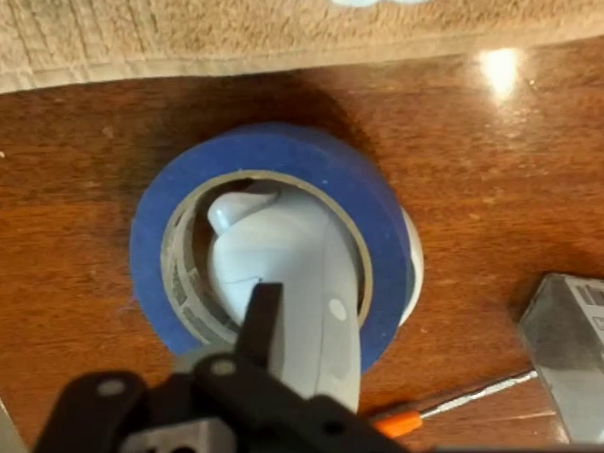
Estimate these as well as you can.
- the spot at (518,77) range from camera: 25.1cm
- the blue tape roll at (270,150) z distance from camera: 22.1cm
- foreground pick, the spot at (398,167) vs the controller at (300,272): the controller at (300,272)
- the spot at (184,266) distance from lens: 24.9cm
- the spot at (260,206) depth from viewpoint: 23.2cm
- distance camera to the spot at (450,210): 28.7cm
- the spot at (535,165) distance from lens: 27.6cm
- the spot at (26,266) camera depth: 28.7cm
